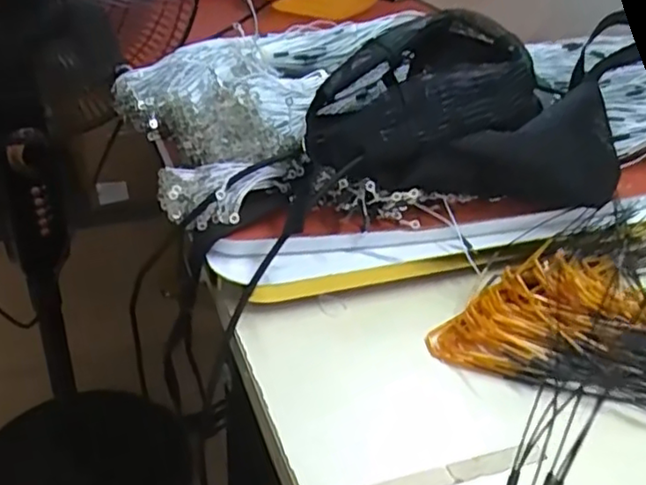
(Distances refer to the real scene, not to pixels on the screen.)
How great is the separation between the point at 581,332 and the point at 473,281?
10.0 cm

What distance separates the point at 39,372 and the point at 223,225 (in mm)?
1046

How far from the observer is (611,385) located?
451mm

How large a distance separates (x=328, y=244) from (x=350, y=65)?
0.15 metres

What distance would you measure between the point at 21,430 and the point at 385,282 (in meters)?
1.00

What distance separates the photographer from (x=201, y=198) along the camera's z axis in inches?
20.27

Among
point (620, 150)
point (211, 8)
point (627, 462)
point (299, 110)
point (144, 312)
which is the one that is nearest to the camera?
point (627, 462)

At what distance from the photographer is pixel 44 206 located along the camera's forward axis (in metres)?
0.90

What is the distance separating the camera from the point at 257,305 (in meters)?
0.49

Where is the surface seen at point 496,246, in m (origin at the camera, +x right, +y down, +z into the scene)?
(0.143, 0.004, 0.545)

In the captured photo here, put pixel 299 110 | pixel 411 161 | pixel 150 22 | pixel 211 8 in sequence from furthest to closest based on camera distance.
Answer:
pixel 211 8, pixel 150 22, pixel 299 110, pixel 411 161

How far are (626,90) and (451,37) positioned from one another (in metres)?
0.22

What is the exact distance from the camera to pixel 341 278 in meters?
0.51

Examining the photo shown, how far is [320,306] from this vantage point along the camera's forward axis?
0.51m

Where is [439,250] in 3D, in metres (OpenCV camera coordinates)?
(0.095, 0.006, 0.538)

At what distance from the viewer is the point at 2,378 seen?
1.37 m

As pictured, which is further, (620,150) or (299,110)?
(620,150)

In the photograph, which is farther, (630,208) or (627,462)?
(630,208)

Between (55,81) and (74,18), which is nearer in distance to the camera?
(74,18)

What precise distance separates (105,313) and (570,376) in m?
1.14

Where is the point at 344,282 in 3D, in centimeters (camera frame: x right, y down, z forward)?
(1.7, 3.1, 51.0)

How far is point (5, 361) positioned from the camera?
1367 millimetres

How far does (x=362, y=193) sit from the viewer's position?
527mm
